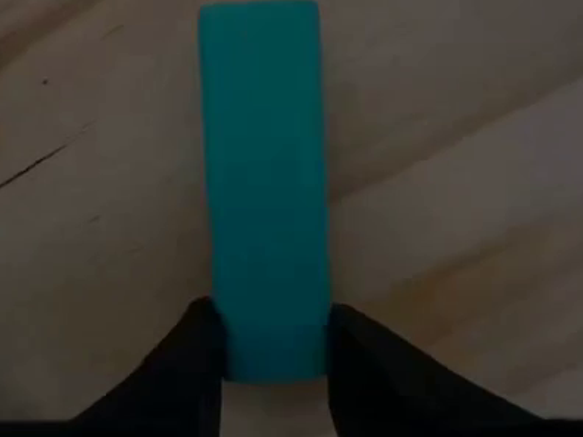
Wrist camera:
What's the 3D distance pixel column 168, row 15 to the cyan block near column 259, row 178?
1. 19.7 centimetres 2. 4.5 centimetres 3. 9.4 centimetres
2. 4.5 centimetres
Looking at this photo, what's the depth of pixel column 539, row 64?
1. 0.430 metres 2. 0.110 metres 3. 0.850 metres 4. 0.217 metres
2. 0.110 metres
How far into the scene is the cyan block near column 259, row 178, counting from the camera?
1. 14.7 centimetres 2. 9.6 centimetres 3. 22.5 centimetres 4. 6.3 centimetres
2. 9.6 centimetres
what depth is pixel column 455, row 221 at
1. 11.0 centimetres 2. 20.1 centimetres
1. 11.0 centimetres
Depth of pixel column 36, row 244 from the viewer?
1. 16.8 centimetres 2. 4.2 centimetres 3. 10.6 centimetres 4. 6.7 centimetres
3. 10.6 centimetres
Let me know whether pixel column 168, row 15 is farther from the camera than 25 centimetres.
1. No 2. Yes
1. No
